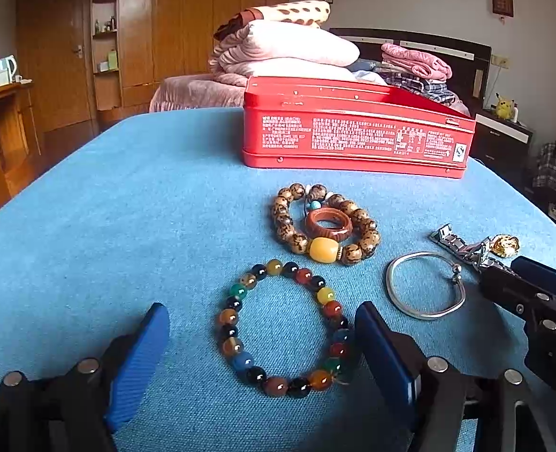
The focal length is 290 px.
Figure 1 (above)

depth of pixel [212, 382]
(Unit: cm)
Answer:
9.4
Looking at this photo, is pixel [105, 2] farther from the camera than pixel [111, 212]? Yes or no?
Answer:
Yes
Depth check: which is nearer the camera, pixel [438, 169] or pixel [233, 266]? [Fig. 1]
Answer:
pixel [233, 266]
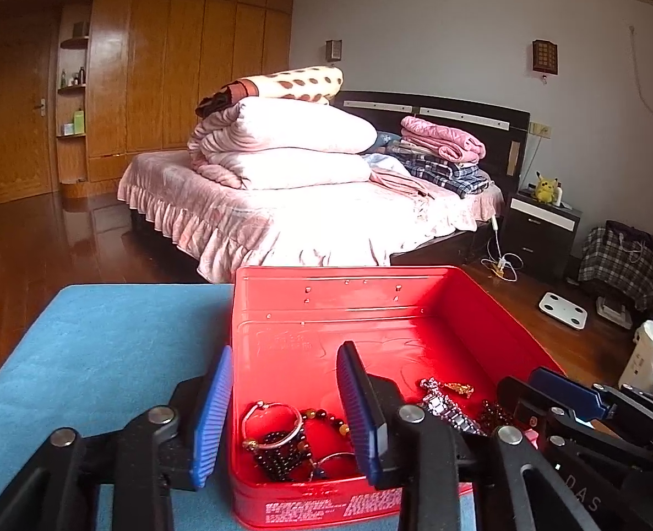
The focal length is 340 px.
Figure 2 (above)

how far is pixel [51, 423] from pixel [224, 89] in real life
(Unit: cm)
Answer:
110.2
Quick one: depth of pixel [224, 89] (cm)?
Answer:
99.8
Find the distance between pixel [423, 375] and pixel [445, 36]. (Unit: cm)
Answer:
288.5
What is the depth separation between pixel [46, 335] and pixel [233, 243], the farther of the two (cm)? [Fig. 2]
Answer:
72.9
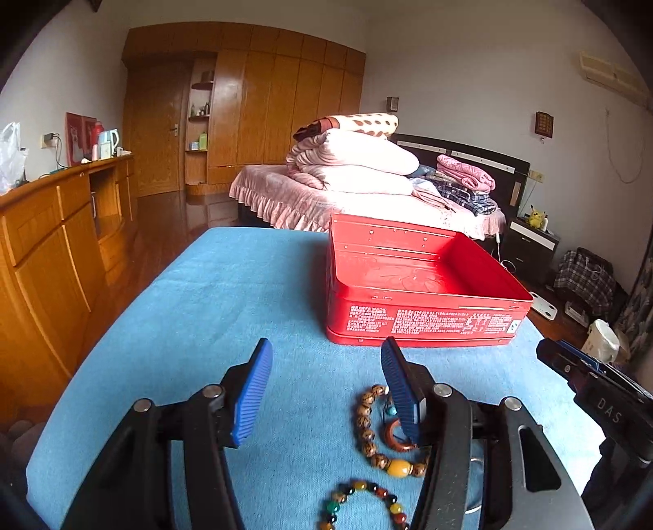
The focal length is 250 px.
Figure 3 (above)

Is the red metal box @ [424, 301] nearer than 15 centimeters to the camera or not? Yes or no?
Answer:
No
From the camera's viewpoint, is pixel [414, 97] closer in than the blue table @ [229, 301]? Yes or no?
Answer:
No
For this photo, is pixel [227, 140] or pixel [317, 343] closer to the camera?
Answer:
pixel [317, 343]
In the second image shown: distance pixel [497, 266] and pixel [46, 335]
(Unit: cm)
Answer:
213.0
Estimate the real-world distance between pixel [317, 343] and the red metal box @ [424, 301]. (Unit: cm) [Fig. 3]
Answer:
11.0
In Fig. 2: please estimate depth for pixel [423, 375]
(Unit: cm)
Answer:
30.5
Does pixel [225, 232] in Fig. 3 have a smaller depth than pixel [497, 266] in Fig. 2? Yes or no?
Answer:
Yes
